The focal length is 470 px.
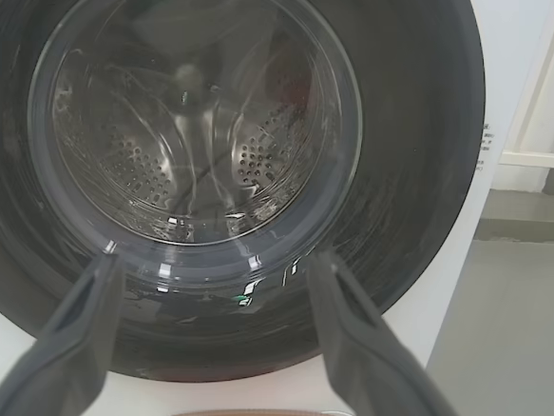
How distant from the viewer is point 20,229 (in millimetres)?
405

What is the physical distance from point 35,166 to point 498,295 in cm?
116.8

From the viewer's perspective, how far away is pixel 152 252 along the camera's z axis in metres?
0.493

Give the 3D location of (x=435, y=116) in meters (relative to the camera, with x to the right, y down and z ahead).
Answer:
(0.137, -0.078, 0.424)

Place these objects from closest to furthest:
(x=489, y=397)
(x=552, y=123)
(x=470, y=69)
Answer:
(x=470, y=69) < (x=489, y=397) < (x=552, y=123)

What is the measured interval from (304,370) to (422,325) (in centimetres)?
14.9

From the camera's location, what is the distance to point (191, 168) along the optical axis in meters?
0.480

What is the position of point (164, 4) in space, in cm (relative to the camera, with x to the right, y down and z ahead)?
(-9.6, -17.5, 39.5)

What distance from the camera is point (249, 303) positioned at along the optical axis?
484 mm

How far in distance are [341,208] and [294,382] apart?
233 mm

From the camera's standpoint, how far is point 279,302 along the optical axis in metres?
0.483

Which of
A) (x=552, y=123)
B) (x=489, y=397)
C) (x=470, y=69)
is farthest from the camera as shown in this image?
(x=552, y=123)

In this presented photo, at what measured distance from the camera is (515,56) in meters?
0.455

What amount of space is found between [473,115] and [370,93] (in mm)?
89

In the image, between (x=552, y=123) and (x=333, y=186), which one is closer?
(x=333, y=186)

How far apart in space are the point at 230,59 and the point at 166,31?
64 mm

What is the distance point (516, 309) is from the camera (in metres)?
1.186

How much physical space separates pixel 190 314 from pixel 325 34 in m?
0.298

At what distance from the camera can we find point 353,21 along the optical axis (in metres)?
0.392

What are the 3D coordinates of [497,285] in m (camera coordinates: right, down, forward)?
(0.583, 0.209, 1.294)

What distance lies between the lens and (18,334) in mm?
469

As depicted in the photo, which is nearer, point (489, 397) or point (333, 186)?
point (333, 186)

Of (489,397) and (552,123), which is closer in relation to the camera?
(489,397)
